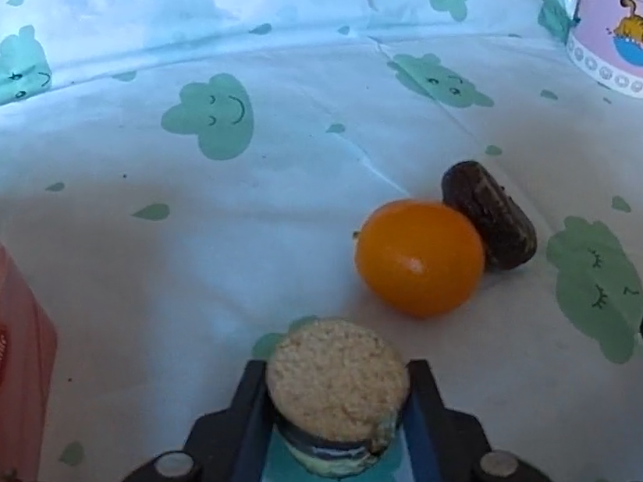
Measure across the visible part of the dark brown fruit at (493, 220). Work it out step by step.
Real span ~ 4.2 cm
Opposite edges: (454, 164), (523, 264)
Span in the image = sqrt((523 - 454)**2 + (264 - 164)**2) = 121 px
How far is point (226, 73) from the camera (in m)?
0.242
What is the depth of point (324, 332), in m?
0.114
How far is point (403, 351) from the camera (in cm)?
14.2
